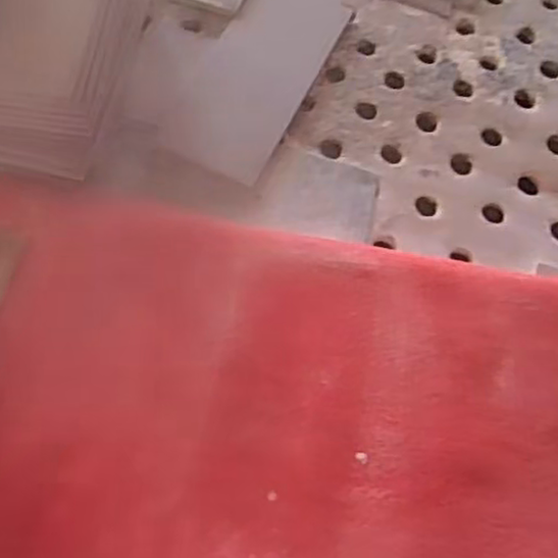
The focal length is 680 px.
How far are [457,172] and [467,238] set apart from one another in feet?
0.244

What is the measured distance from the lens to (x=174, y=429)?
0.568 meters

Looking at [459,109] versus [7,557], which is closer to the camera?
[7,557]

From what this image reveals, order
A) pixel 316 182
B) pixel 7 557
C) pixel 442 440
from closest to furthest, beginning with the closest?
pixel 7 557 < pixel 442 440 < pixel 316 182

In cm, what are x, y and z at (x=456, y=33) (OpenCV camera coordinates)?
(20.4, -28.9, 81.6)

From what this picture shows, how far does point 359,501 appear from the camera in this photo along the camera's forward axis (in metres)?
0.572

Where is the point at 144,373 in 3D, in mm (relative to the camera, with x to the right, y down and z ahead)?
(-114, 79, 573)

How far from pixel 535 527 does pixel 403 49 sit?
51.0 cm

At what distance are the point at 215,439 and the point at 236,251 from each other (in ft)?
0.532

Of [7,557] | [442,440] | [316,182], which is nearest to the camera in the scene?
[7,557]

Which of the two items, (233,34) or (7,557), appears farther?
(233,34)

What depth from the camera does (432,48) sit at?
2.646ft

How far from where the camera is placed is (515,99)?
795 millimetres

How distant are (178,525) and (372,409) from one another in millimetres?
183

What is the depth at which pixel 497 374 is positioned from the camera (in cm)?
61.4

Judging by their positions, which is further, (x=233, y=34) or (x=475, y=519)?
(x=233, y=34)

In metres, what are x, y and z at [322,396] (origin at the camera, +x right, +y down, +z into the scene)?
(0.033, 0.096, 0.594)

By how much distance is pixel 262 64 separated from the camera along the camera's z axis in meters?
0.771

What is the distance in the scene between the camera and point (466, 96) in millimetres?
791

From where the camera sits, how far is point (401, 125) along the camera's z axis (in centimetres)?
76.9

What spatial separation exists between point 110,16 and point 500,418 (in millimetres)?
504

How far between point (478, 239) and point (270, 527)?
36.3cm

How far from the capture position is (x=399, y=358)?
0.609 m
